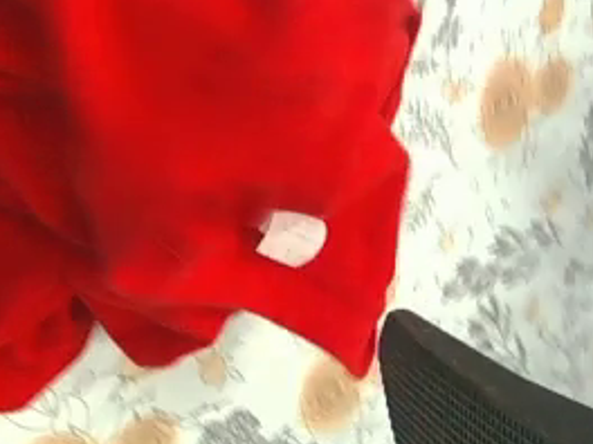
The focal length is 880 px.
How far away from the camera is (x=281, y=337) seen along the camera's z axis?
0.391 metres

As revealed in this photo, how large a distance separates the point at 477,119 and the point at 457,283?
8.5cm

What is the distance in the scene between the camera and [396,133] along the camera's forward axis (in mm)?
413

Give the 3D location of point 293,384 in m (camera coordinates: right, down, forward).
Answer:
(-0.002, 0.074, 0.403)

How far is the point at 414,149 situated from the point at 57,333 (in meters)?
0.200

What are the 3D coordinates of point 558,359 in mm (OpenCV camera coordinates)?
(156, 84, 561)

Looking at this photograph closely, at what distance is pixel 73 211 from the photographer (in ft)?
0.737

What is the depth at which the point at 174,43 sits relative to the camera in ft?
0.698

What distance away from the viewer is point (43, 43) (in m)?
0.204

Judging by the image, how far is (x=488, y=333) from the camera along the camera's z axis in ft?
1.652

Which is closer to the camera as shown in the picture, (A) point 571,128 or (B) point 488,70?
(B) point 488,70

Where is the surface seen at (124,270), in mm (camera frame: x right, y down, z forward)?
(-44, 12, 222)

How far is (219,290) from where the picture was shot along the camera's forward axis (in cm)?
24.0

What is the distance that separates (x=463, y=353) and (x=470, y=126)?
0.341m

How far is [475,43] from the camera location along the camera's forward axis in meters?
0.440

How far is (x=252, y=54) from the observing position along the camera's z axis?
21.9cm

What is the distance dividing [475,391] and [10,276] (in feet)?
0.563

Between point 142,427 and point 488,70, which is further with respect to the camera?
point 488,70

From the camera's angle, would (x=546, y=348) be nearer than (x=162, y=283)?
No

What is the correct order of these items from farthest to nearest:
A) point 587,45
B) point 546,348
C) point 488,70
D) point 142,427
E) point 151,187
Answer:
point 546,348 > point 587,45 > point 488,70 > point 142,427 > point 151,187

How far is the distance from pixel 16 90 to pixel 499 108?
0.999 ft

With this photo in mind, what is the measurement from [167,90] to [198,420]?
19.2 cm

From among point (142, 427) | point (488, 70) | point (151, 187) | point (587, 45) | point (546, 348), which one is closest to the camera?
point (151, 187)
